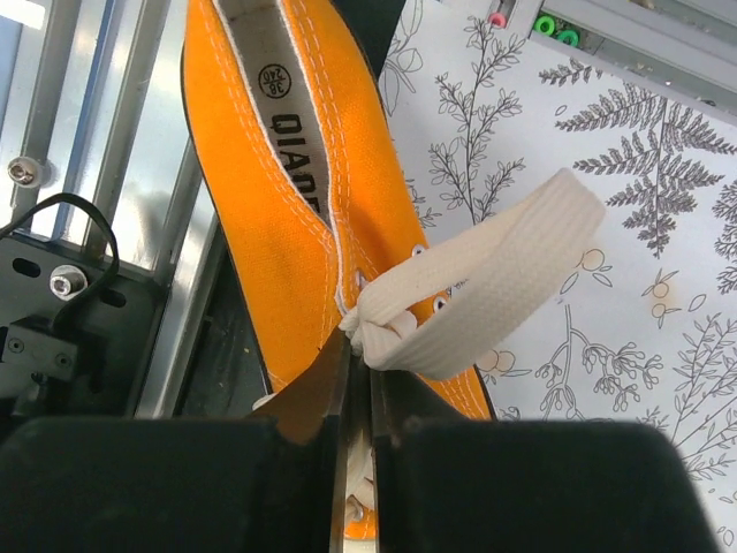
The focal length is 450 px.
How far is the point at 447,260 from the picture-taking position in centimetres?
10.9

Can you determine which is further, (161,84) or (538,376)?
(538,376)

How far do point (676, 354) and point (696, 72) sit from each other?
0.395 ft

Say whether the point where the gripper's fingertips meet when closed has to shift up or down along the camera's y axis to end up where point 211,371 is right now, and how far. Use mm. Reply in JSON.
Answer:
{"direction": "down", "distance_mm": 22}

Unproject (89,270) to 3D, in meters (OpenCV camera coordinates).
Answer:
(-0.112, -0.005, 0.176)

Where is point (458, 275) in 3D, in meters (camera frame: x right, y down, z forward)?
(0.021, -0.002, 0.107)

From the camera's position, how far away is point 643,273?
0.613 ft

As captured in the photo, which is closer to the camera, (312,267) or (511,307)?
(511,307)

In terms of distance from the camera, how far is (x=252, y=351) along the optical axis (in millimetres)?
199

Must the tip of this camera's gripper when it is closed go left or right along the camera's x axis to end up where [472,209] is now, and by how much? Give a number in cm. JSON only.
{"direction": "right", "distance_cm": 4.5}

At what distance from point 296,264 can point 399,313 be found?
0.042m

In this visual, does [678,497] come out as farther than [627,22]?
No

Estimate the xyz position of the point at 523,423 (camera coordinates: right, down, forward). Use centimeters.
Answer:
(1.2, 1.1, 3.4)

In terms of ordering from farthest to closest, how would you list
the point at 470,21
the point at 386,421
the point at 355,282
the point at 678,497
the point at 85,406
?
the point at 85,406, the point at 470,21, the point at 355,282, the point at 386,421, the point at 678,497

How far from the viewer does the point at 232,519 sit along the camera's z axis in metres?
0.030

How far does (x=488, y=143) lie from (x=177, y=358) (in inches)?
6.23

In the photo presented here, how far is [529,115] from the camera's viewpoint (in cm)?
17.4

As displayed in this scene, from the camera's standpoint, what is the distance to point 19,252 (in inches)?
6.91

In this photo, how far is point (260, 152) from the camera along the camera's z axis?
0.138 m

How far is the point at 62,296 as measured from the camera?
0.179 meters

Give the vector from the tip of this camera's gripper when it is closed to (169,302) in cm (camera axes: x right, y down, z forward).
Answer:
(-8.1, -1.0, 3.9)

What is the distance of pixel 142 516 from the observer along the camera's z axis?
30 millimetres

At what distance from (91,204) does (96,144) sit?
26 mm

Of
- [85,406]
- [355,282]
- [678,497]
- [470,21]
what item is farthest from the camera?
[85,406]

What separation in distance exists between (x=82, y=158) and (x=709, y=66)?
0.260m

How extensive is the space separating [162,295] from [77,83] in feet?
0.286

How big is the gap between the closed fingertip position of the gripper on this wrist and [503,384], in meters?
0.082
